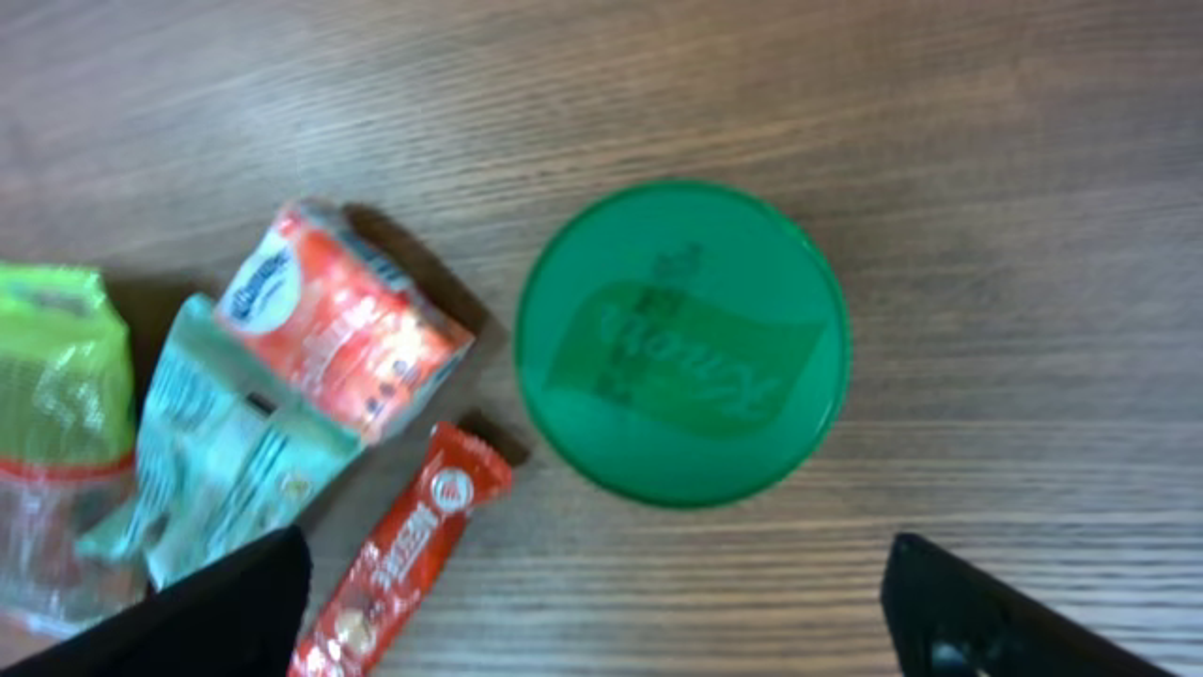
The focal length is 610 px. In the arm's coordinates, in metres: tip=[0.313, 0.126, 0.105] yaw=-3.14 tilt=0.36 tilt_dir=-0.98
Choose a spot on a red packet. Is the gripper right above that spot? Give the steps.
Red packet: pixel (461, 480)
Going straight down, the gripper lands at: (623, 495)
Offset right in the picture: about -0.068 m
Offset up in the picture: about -0.030 m, ignoring height (the point only appears above the landing spot because of the viewpoint)
Picture right, in the arm's axes = (cos(yaw), sin(yaw)) = (cos(-3.14), sin(-3.14)) = (-1.000, -0.002)
Picture up, in the arm's axes = (-sin(yaw), cos(yaw)) = (0.002, -1.000)
Move = offset right * picture right + offset up * picture up = -0.068 * (-1.000, -0.002) + (-0.030) * (0.002, -1.000) = (0.068, 0.030) m
Target = tip + move = (0.313, 0.126) + (0.068, 0.030) = (0.381, 0.156) m
Length of the move = sqrt(0.068^2 + 0.030^2) = 0.074 m
Lined up (within 0.02 m)? 0.074 >= 0.02, so no
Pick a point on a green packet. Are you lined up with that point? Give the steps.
Green packet: pixel (245, 454)
Going straight down, the gripper lands at: (623, 495)
Offset right in the picture: about -0.139 m
Offset up in the picture: about -0.021 m, ignoring height (the point only appears above the landing spot because of the viewpoint)
Picture right, in the arm's axes = (cos(yaw), sin(yaw)) = (cos(-3.14), sin(-3.14)) = (-1.000, -0.002)
Picture up, in the arm's axes = (-sin(yaw), cos(yaw)) = (0.002, -1.000)
Move = offset right * picture right + offset up * picture up = -0.139 * (-1.000, -0.002) + (-0.021) * (0.002, -1.000) = (0.139, 0.021) m
Target = tip + move = (0.313, 0.126) + (0.139, 0.021) = (0.452, 0.147) m
Length of the move = sqrt(0.139^2 + 0.021^2) = 0.141 m
Lined up (within 0.02 m)? 0.141 >= 0.02, so no
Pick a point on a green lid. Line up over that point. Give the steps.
Green lid: pixel (683, 346)
Going straight down, the gripper lands at: (623, 495)
Offset right in the picture: about 0.011 m
Offset up in the picture: about 0.031 m
Picture right, in the arm's axes = (cos(yaw), sin(yaw)) = (cos(-3.14), sin(-3.14)) = (-1.000, -0.002)
Picture up, in the arm's axes = (-sin(yaw), cos(yaw)) = (0.002, -1.000)
Move = offset right * picture right + offset up * picture up = 0.011 * (-1.000, -0.002) + 0.031 * (0.002, -1.000) = (-0.011, -0.031) m
Target = tip + move = (0.313, 0.126) + (-0.011, -0.031) = (0.302, 0.095) m
Length of the move = sqrt((-0.011)^2 + (-0.031)^2) = 0.033 m
Already lined up (within 0.02 m)? 0.033 >= 0.02, so no
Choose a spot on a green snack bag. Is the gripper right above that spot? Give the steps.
Green snack bag: pixel (64, 335)
Going straight down, the gripper lands at: (623, 495)
Offset right in the picture: about -0.220 m
Offset up in the picture: about 0.017 m
Picture right, in the arm's axes = (cos(yaw), sin(yaw)) = (cos(-3.14), sin(-3.14)) = (-1.000, -0.002)
Picture up, in the arm's axes = (-sin(yaw), cos(yaw)) = (0.002, -1.000)
Move = offset right * picture right + offset up * picture up = -0.220 * (-1.000, -0.002) + 0.017 * (0.002, -1.000) = (0.220, -0.017) m
Target = tip + move = (0.313, 0.126) + (0.220, -0.017) = (0.533, 0.109) m
Length of the move = sqrt(0.220^2 + (-0.017)^2) = 0.221 m
Lined up (within 0.02 m)? 0.221 >= 0.02, so no
